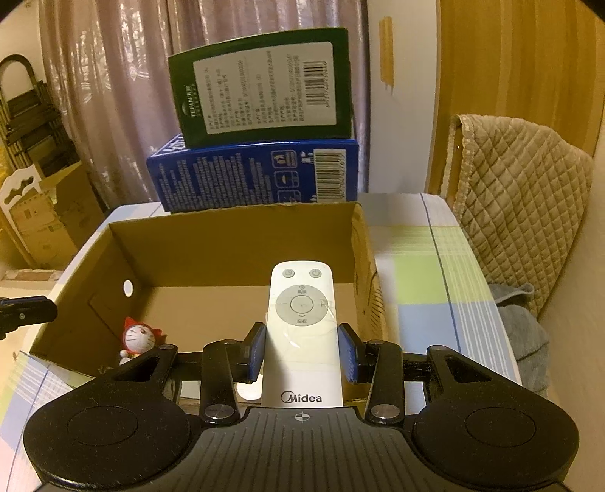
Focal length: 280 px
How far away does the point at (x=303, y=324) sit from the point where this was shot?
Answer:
5.6 inches
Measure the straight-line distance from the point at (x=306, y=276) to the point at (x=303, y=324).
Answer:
1.4 inches
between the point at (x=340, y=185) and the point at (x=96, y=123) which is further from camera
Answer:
The point at (x=96, y=123)
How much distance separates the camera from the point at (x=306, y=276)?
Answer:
6.6 inches
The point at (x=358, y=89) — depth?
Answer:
42.4 inches
